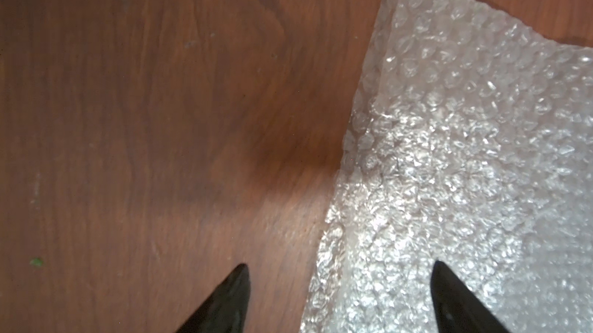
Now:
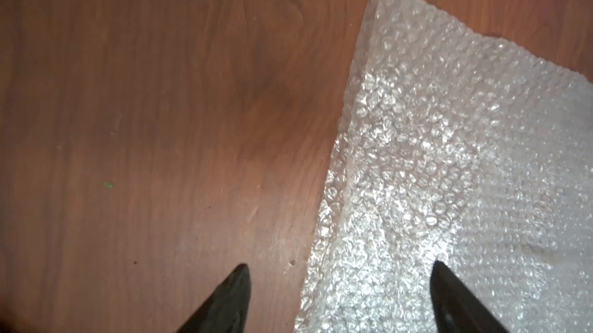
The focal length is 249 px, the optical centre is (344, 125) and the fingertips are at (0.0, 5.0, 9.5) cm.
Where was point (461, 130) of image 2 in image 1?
[513, 184]
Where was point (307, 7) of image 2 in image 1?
[290, 14]
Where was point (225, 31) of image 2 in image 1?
[171, 56]
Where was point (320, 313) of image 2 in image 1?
out of view
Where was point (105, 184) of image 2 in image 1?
[32, 261]
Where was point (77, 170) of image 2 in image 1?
out of view
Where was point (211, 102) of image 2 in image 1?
[159, 156]
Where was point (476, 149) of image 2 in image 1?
[532, 207]
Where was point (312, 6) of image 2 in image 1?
[297, 12]
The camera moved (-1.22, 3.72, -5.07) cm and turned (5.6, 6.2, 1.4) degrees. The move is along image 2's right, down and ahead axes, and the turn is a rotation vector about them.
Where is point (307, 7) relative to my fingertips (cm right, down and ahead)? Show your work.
Match in image 1: (290, 14)
Lens distortion: small
Corrected for the turn = (290, 14) rotated by (-5.6, -6.2, -1.4) degrees = (261, 41)
Shift in x = 261 − 307 = -46 px
Pixels from centre = 261 − 344 = -83 px
Depth = (focal length × move right − pixels from centre × move ahead) / shift = (249 × (-1.22) − (-83) × (-5.07)) / (-46) = (-303.78 − 420.81) / (-46) = -724.59 / (-46) = 15.8 cm
Right of the camera ≈ -2.3 cm
Down from the camera ≈ -7.0 cm
From the fingertips = (right, down, depth) − fingertips = (-2.3, -7.0, 15.8) − (0.0, 5.0, 9.5) = (-2.3, -12.0, 6.3) cm
Would closing now pinch that exact spot? no
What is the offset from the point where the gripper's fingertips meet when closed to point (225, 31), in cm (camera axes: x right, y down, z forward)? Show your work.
Match in image 1: (171, 56)
Lens distortion: small
Corrected for the turn = (171, 56) rotated by (-5.6, -6.2, -1.4) degrees = (131, 82)
Shift in x = 131 − 225 = -94 px
Pixels from centre = 131 − 344 = -213 px
Depth = (focal length × move right − pixels from centre × move ahead) / shift = (249 × (-1.22) − (-213) × (-5.07)) / (-94) = (-303.78 − 1079.91) / (-94) = -1383.69 / (-94) = 14.7 cm
Right of the camera ≈ -7.0 cm
Down from the camera ≈ -5.2 cm
From the fingertips = (right, down, depth) − fingertips = (-7.0, -5.2, 14.7) − (0.0, 5.0, 9.5) = (-7.0, -10.2, 5.2) cm
Would closing now pinch that exact spot? no
